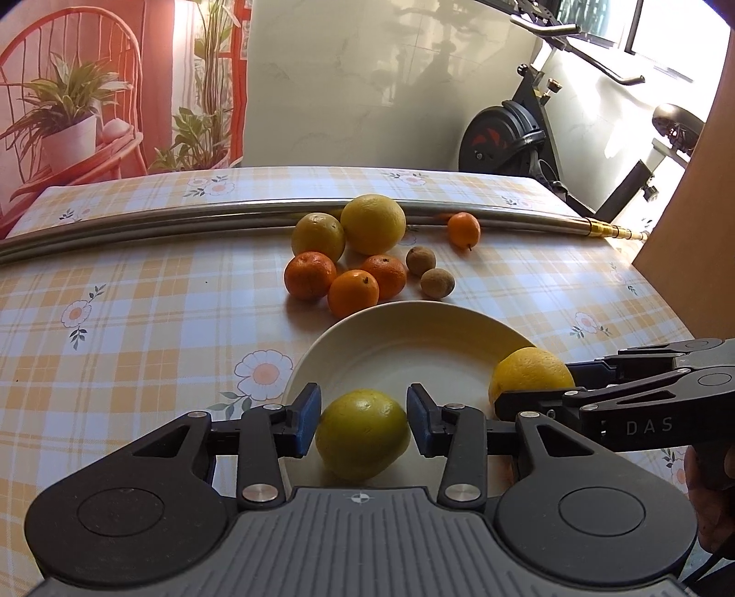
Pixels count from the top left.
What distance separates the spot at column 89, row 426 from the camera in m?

about 0.158 m

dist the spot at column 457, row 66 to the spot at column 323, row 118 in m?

about 0.656 m

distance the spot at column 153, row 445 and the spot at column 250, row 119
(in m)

about 1.374 m

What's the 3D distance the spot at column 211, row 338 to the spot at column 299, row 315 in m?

about 0.068 m

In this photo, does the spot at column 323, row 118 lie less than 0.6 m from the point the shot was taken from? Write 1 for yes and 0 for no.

0

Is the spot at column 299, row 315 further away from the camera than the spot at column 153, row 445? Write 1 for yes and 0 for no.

1

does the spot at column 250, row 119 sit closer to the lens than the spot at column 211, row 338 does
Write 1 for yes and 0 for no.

0

